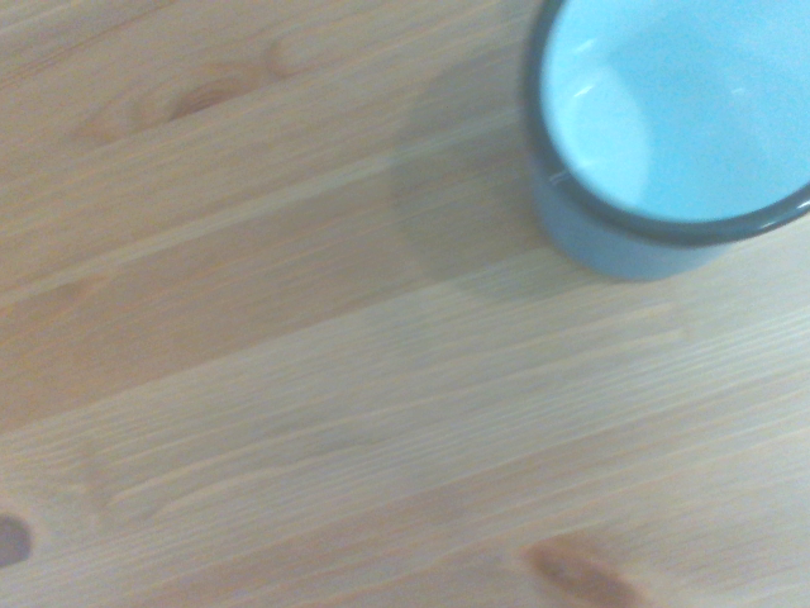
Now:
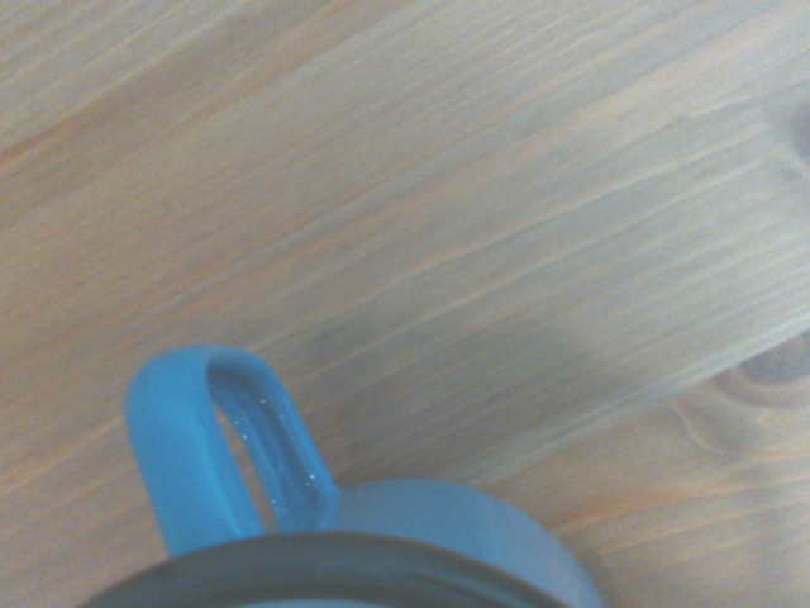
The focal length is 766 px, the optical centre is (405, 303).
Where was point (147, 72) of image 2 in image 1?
out of view
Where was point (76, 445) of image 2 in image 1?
[433, 26]
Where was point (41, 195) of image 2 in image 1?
out of view
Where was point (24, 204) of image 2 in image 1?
out of view
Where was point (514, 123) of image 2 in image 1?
out of view
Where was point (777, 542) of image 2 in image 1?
out of view
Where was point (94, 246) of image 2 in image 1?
out of view
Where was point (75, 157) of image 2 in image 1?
out of view
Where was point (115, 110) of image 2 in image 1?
out of view
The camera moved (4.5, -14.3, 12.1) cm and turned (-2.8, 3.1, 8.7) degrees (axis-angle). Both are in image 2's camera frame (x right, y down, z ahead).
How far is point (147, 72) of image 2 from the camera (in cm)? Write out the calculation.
Same point in image 1: out of view, so can't triangulate
Estimated depth ~ 15.8 cm
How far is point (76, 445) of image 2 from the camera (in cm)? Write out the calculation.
Same point in image 1: (433, 26)
Lens distortion: small
With the camera's turn undone = (433, 26) rotated by (2.8, -3.1, -8.7) degrees = (346, -15)
Shift in y = -15 - 445 = -460 px
Pixels from centre = -15 - 303 = -318 px
Depth = (focal length * move down - pixels from centre * move ahead) / shift = (766 * (-14.3) - (-318) * 12.1) / (-460) = (-10953.8 - (-3847.8)) / (-460) = -7106 / (-460) = 15.4 cm
